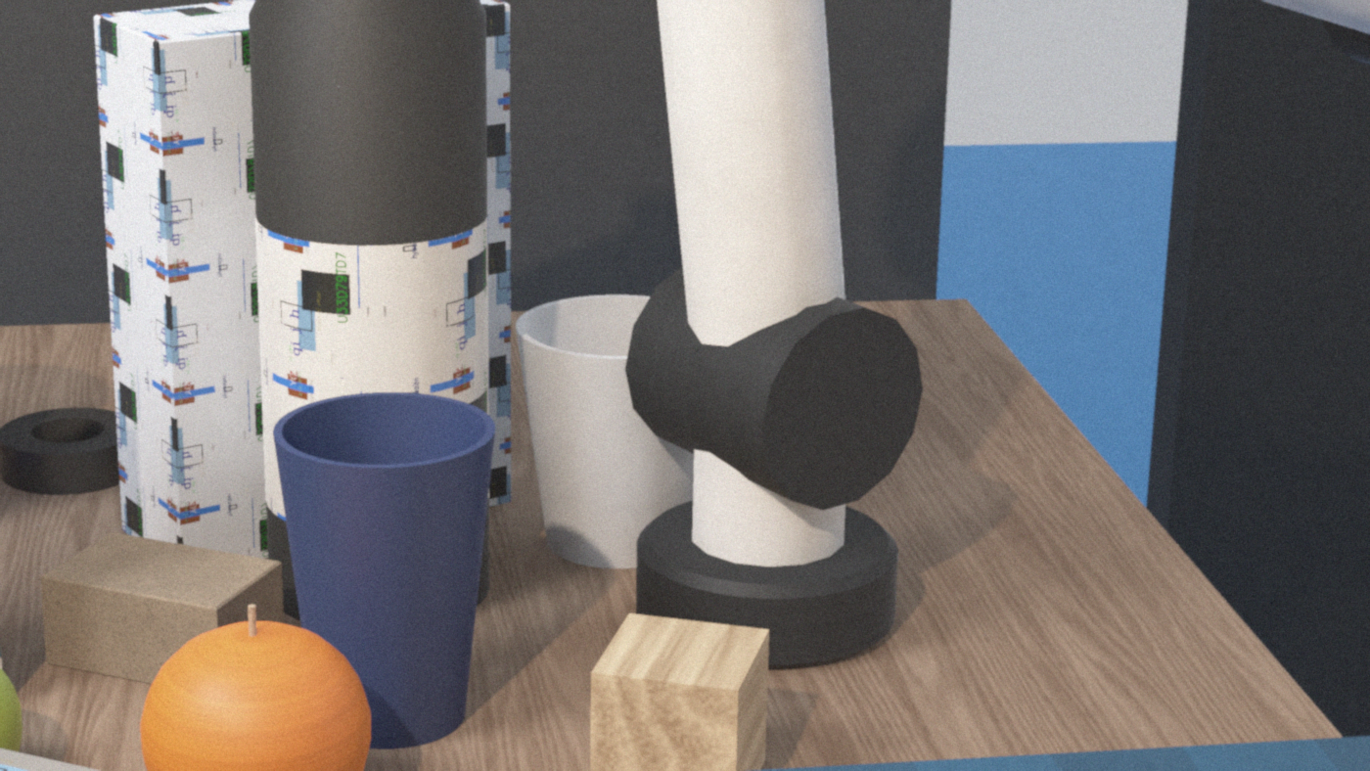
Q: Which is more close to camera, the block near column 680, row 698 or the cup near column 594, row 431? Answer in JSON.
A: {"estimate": "block"}
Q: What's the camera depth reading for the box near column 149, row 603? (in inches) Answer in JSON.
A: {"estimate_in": 37.4}
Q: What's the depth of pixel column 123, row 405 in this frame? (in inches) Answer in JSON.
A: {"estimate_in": 42.3}
